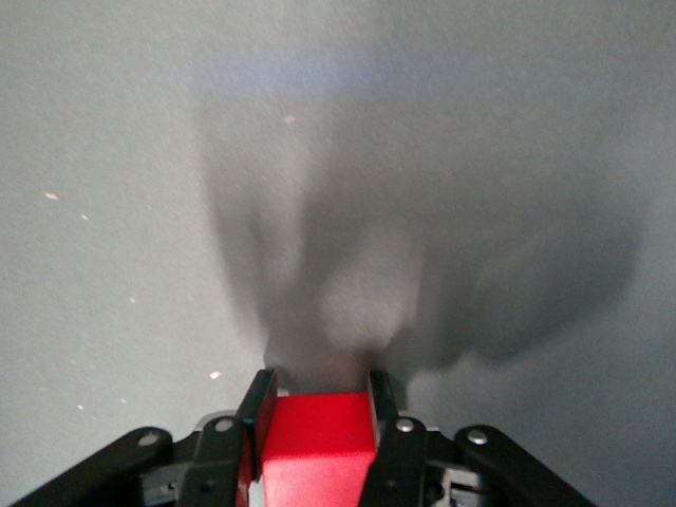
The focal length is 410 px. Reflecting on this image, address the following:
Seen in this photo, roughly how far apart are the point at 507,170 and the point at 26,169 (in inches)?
6.20

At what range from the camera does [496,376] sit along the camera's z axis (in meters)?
0.148

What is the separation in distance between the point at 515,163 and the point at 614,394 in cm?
9.4

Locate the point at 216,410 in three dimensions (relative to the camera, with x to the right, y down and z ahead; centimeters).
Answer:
(-5.1, 6.4, 16.8)

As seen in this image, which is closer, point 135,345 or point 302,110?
point 302,110

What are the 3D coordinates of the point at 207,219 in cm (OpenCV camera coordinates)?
(-4.5, -1.2, 13.8)

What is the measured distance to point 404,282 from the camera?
0.139 m

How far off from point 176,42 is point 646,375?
18.8 cm

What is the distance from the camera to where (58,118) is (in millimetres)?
130

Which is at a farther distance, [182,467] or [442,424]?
[442,424]

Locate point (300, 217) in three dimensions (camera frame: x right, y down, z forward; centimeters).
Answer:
(-1.3, -1.2, 13.4)

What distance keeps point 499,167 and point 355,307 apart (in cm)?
6.5

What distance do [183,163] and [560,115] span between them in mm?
115

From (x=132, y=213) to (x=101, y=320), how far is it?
4.8cm

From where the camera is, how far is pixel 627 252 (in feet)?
0.417

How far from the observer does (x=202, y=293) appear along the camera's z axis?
5.84 inches

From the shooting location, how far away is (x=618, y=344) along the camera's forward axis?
13.9 centimetres

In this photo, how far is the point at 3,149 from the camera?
0.136 metres

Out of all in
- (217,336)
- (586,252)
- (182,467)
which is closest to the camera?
(182,467)

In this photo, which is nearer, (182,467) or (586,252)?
(182,467)

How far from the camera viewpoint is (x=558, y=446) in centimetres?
15.7

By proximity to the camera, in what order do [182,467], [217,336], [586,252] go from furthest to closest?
[217,336] → [586,252] → [182,467]

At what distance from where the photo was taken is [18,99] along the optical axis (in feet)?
0.423
